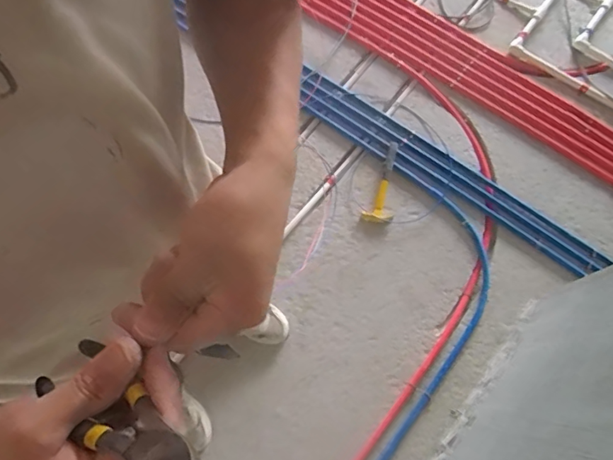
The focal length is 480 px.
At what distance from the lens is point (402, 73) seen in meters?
1.675

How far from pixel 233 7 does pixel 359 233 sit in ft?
3.920

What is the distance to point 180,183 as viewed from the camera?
32.1cm

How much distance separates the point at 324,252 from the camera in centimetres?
147.0

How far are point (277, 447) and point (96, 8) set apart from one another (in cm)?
129.8

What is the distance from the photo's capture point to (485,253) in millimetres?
1488

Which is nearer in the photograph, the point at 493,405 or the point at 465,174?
the point at 493,405

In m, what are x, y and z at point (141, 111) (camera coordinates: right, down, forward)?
(-0.091, -0.066, 0.264)

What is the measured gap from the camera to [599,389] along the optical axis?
78.7 centimetres

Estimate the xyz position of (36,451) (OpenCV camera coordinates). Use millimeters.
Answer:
(-136, 112, 240)

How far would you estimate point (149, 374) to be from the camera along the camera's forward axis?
0.263 m

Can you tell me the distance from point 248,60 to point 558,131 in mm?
1543

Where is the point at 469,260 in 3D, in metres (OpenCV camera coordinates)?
(0.502, 0.093, 1.468)

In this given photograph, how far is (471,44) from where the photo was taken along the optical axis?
170.1 cm

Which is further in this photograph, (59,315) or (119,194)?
(59,315)

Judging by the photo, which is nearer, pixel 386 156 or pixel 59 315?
pixel 59 315

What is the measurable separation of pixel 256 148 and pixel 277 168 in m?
0.018

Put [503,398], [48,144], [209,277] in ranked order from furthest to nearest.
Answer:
[503,398] > [209,277] > [48,144]

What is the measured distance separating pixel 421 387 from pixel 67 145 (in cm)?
130.6

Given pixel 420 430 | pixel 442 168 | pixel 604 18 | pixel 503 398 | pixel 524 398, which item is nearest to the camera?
pixel 524 398

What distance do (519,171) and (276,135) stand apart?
1.446 m

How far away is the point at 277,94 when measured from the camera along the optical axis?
0.334 metres

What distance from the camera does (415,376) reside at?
1.366 metres
